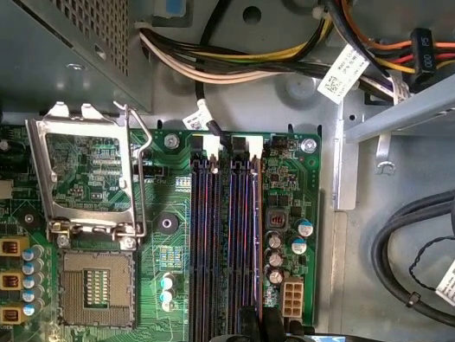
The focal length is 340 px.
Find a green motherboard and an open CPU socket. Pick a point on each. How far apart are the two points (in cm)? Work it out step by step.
Green motherboard: pixel (10, 173), depth ~ 18.0 cm
Open CPU socket: pixel (98, 287), depth ~ 18.4 cm
Difference across the image ~ 7.6 cm
Depth difference = 18.4 - 18.0 = 0.4 cm
Distance = sqrt(difference across the image**2 + depth difference**2) = sqrt(7.6**2 + 0.4**2) = 7.6 cm
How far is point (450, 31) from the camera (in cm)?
15.8
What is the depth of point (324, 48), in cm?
17.9
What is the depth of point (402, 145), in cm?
19.2
